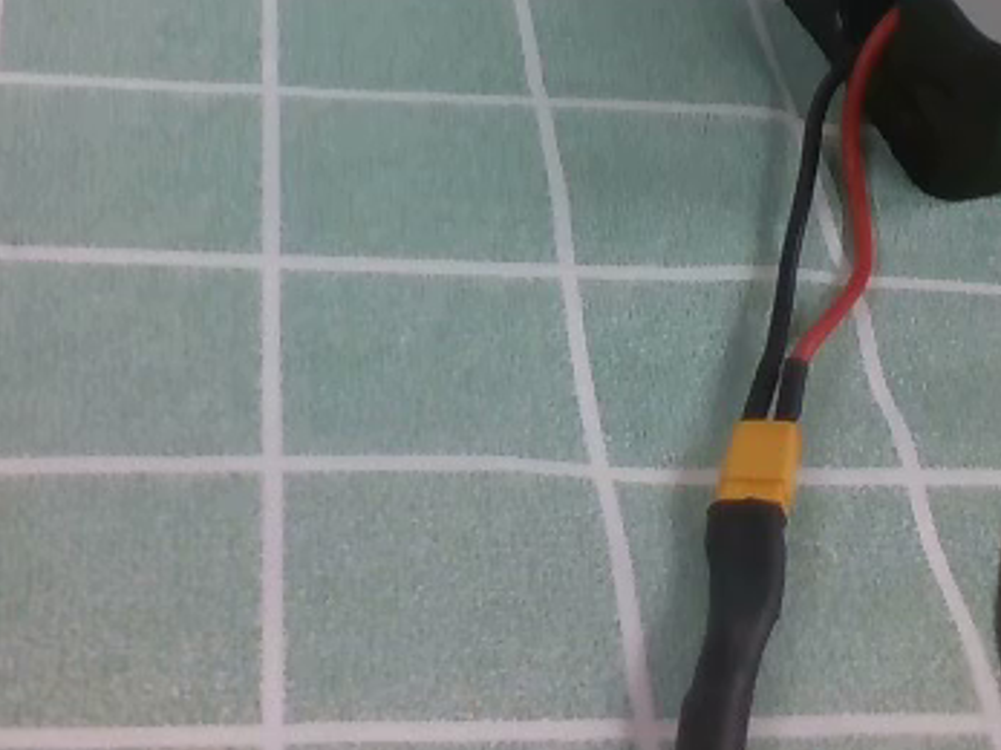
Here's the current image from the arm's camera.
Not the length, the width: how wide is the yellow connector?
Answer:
about 1.1 centimetres
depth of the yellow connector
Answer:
about 26.6 centimetres
